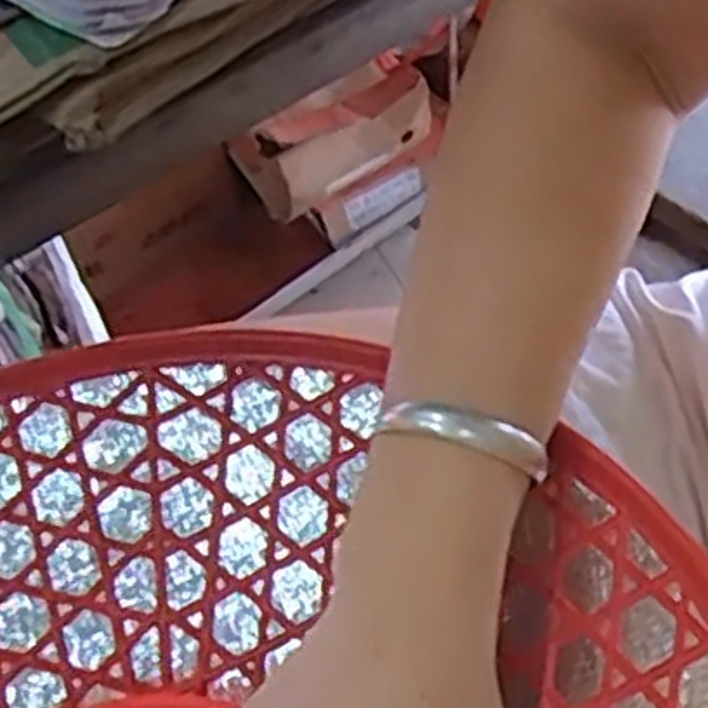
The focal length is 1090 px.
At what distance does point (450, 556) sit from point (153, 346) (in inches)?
6.63

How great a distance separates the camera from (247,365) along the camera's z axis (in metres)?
0.436

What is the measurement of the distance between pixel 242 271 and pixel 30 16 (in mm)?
755

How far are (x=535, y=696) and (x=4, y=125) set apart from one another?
0.780 feet

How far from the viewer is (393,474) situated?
33.6 cm

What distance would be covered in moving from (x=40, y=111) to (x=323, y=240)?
2.707 feet

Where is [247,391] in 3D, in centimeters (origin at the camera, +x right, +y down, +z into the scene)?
(-4.2, 1.4, 44.0)

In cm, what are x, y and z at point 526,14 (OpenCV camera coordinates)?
(5.4, -10.7, 33.3)

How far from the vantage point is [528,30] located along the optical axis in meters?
0.333

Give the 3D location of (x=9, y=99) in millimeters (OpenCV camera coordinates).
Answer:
(-98, -73, 316)

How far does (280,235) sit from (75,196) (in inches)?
29.58

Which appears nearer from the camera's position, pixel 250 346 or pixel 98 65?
pixel 98 65

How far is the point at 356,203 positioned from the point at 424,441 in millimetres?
851

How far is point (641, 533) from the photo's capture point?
13.35 inches

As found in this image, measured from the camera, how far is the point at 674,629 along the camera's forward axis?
12.65 inches

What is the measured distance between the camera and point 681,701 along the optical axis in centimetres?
31.0

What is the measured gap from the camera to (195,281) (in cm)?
104.5

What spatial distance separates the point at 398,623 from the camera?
1.068 feet

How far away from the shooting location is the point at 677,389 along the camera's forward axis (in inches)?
17.55
